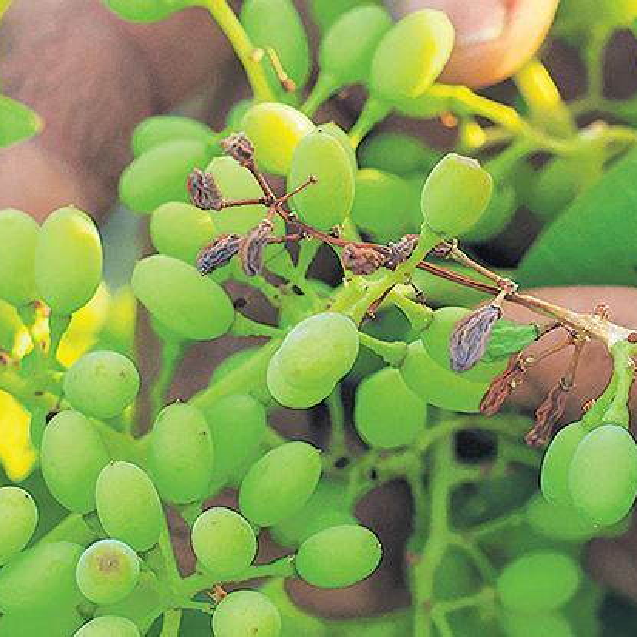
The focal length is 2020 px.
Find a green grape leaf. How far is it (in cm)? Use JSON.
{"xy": [620, 224], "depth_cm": 24.3}
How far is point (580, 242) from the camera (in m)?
0.247
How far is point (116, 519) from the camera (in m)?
0.202
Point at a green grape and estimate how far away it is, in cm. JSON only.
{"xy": [68, 259], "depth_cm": 21.8}
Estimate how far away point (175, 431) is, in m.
0.209
